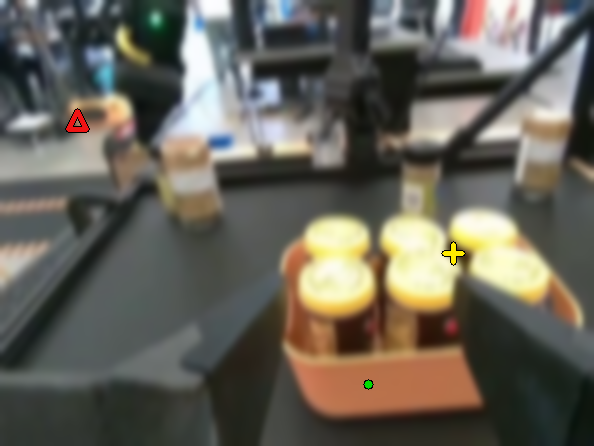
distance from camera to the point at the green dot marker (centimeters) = 25.3
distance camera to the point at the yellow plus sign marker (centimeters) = 30.0
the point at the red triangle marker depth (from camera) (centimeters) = 395.0
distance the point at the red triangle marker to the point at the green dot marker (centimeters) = 437.7
